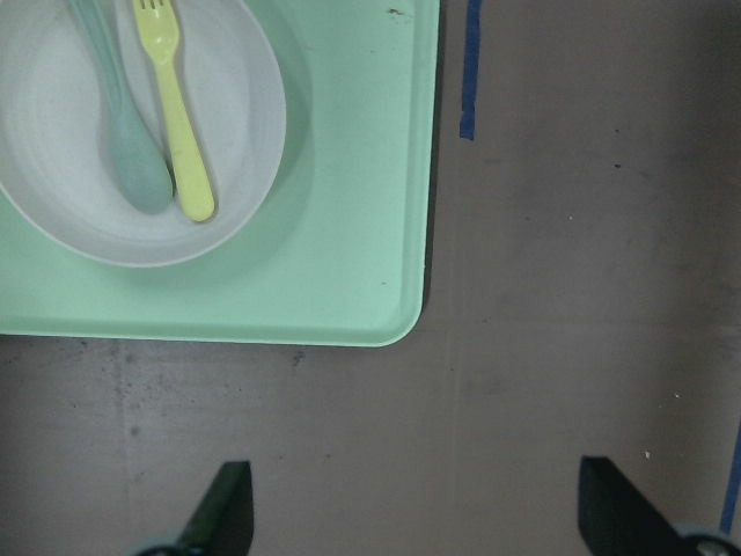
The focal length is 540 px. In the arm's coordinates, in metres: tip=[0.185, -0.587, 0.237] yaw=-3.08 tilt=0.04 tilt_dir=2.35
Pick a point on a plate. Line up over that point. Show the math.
Plate: pixel (54, 165)
Spot straight below the gripper: (382, 314)
Error right in the picture ≈ -0.220 m
Error up in the picture ≈ 0.112 m
Picture right, in the arm's axes = (cos(yaw), sin(yaw)) = (cos(-3.08), sin(-3.08)) = (-0.998, -0.062)
Picture up, in the arm's axes = (-sin(yaw), cos(yaw)) = (0.062, -0.998)
Move = error right × picture right + error up × picture up = -0.220 × (-0.998, -0.062) + 0.112 × (0.062, -0.998) = (0.227, -0.098) m
Target = tip + move = (0.185, -0.587) + (0.227, -0.098) = (0.412, -0.685) m
Length of the move = √(0.227² + (-0.098)²) = 0.247 m
Lined up before the move (within 0.02 m)? 0.247 ≥ 0.02, so no
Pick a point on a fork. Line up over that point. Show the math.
Fork: pixel (158, 26)
Spot straight below the gripper: (382, 314)
Error right in the picture ≈ -0.140 m
Error up in the picture ≈ 0.196 m
Picture right, in the arm's axes = (cos(yaw), sin(yaw)) = (cos(-3.08), sin(-3.08)) = (-0.998, -0.062)
Picture up, in the arm's axes = (-sin(yaw), cos(yaw)) = (0.062, -0.998)
Move = error right × picture right + error up × picture up = -0.140 × (-0.998, -0.062) + 0.196 × (0.062, -0.998) = (0.152, -0.187) m
Target = tip + move = (0.185, -0.587) + (0.152, -0.187) = (0.337, -0.774) m
Length of the move = √(0.152² + (-0.187)²) = 0.241 m
Lined up before the move (within 0.02 m)? 0.241 ≥ 0.02, so no
